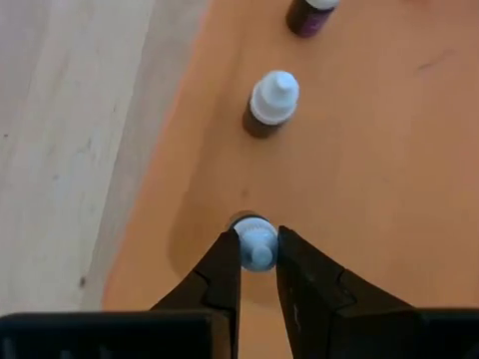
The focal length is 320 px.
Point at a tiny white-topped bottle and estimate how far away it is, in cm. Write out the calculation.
Position in the image: (271, 109)
Edges: (250, 97), (293, 112)
Size in the image = sqrt((293 - 250)^2 + (112 - 97)^2) = 46 px
True size ≈ 2.0 cm
Depth = focal length * true size / size in the image = 320 * 2.0 / 46 = 13.9 cm
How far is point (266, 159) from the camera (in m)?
0.159
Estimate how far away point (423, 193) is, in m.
0.165
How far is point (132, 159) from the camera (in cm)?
15.3
